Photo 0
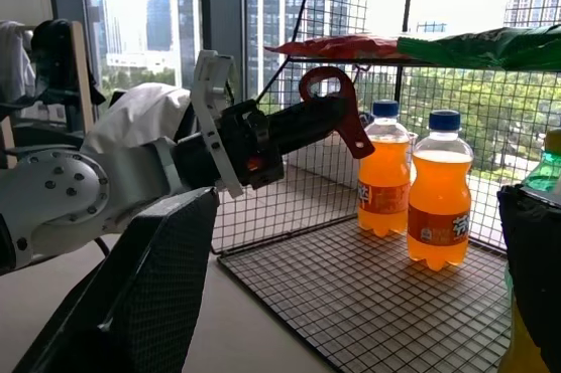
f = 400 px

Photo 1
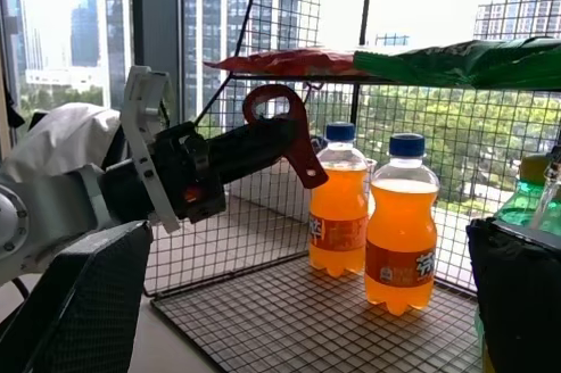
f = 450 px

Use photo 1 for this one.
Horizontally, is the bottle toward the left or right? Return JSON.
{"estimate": "right"}
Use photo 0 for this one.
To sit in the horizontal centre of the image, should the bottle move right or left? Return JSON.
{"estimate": "left"}
